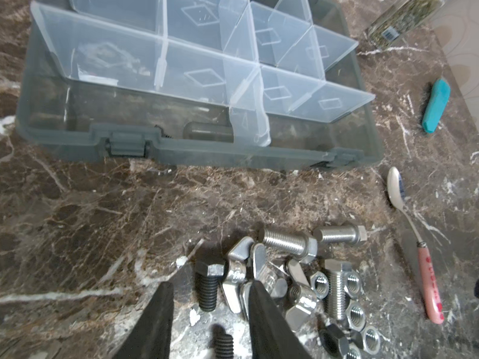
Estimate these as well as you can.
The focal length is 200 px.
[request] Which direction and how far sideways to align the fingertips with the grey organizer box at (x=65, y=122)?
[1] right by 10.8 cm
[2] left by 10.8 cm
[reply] [2]
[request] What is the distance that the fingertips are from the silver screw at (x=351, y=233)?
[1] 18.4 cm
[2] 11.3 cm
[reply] [1]
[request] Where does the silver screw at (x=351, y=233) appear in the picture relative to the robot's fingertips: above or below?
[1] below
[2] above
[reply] [2]
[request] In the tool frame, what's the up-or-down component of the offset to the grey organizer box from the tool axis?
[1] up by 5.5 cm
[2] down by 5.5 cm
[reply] [1]
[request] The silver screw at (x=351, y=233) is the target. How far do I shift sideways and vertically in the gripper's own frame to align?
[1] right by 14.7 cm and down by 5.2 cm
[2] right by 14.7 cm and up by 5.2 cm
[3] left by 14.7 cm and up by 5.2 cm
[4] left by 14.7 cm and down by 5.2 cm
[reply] [1]
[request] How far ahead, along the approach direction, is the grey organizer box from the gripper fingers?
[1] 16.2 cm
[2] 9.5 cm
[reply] [2]
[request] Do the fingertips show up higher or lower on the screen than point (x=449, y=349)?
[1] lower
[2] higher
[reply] [2]
